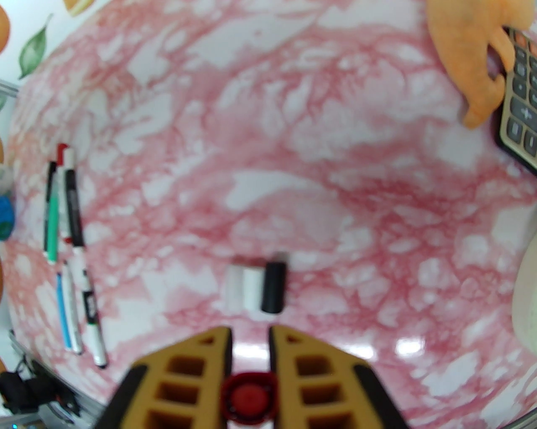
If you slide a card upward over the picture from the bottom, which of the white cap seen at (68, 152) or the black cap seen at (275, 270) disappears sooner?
the black cap
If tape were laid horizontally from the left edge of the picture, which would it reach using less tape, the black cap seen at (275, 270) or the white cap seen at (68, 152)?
the white cap
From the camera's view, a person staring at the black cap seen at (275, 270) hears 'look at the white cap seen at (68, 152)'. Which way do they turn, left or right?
left
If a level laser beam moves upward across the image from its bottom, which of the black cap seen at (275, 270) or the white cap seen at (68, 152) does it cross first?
the black cap
